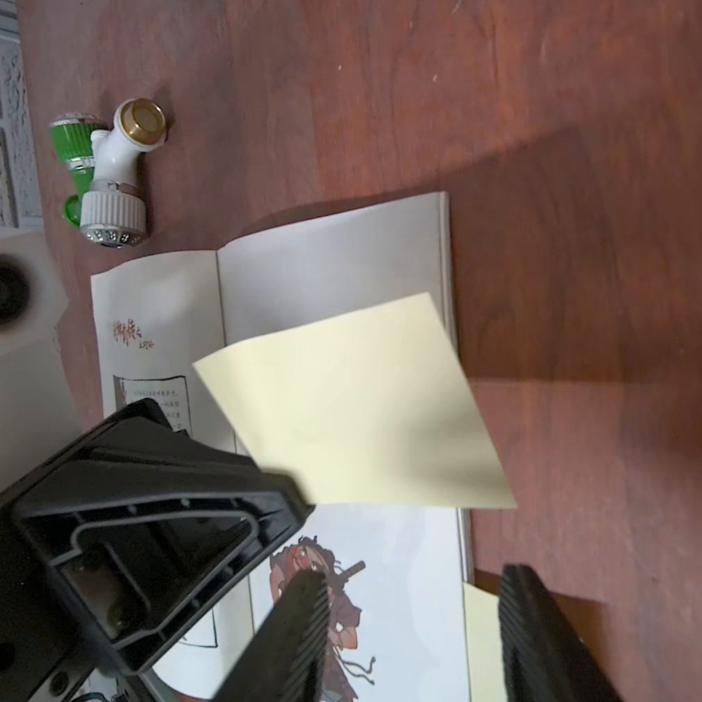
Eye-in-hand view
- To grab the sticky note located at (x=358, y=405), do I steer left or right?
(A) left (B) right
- A
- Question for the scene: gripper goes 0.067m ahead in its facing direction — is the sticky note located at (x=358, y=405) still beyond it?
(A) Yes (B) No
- B
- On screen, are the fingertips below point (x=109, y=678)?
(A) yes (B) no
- B
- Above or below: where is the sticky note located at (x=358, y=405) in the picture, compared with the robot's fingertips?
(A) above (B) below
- A
